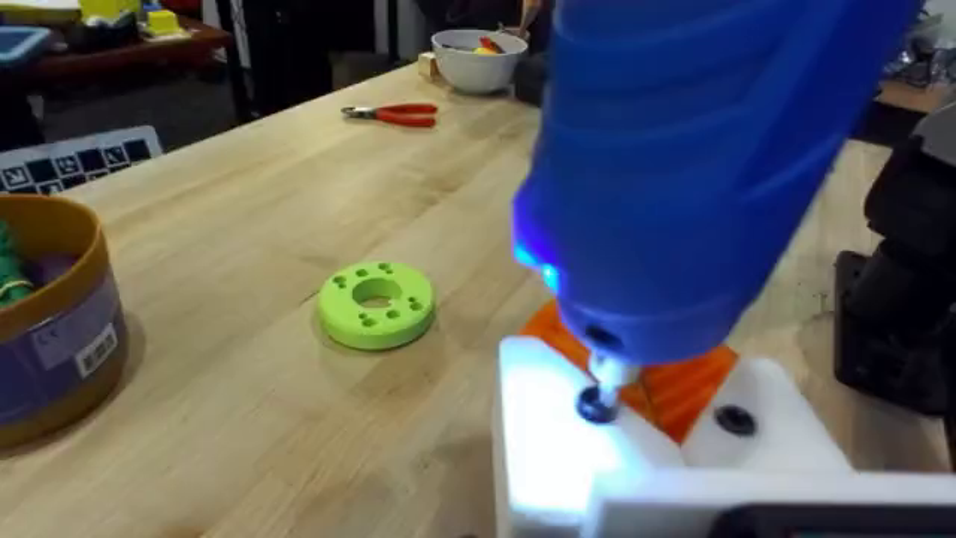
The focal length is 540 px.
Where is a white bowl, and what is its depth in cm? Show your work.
Position in the image: (478, 60)
Edge pixels: (436, 62), (519, 62)
Size in pixels = 519 − 436 = 83 px
True size ≈ 12.7 cm
Depth = focal length × true size / size in pixels = 540 × 12.7 / 83 = 82.6 cm
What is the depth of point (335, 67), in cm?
245.0
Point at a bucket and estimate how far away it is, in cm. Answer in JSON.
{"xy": [44, 323], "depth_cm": 28.3}
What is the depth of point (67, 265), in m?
0.348
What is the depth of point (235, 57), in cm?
230.1
